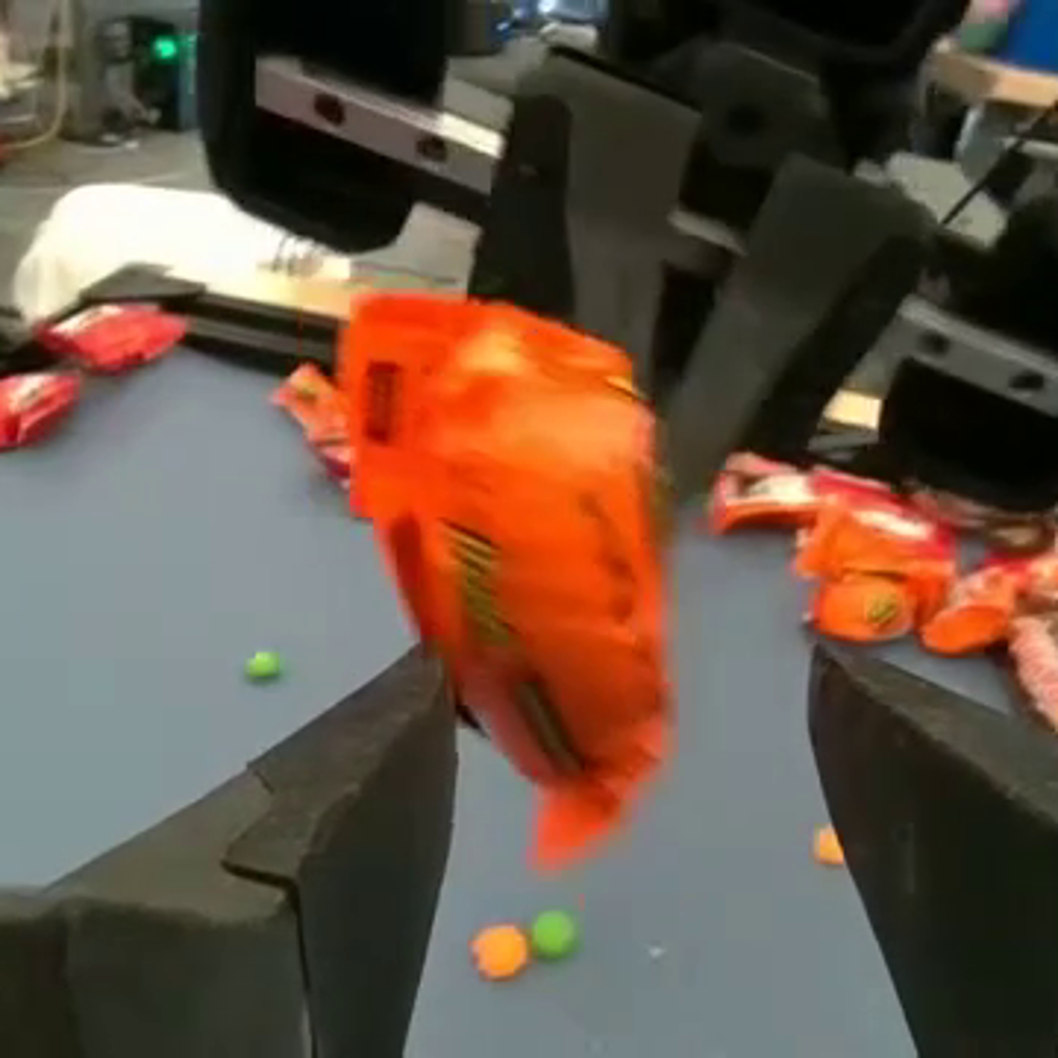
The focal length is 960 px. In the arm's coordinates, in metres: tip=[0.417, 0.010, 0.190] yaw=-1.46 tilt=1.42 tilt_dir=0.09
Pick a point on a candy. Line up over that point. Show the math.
Candy: at (509, 574)
Going straight down, the gripper lands at: (633, 703)
Offset right in the image ≈ -0.016 m
Offset up in the image ≈ -0.002 m
Image right, in the arm's axes = (cos(yaw), sin(yaw)) = (cos(-1.46), sin(-1.46)) = (0.111, -0.994)
Image up, in the arm's axes = (-sin(yaw), cos(yaw)) = (0.994, 0.111)
Move = offset right · image right + offset up · image up = -0.016 · (0.111, -0.994) + (-0.002) · (0.994, 0.111) = (-0.004, 0.016) m
Target = tip + move = (0.417, 0.010) + (-0.004, 0.016) = (0.413, 0.026) m
Distance to move = √((-0.004)² + 0.016²) = 0.016 m
Lined up before moving (within 0.02 m)? 0.016 < 0.02, so yes
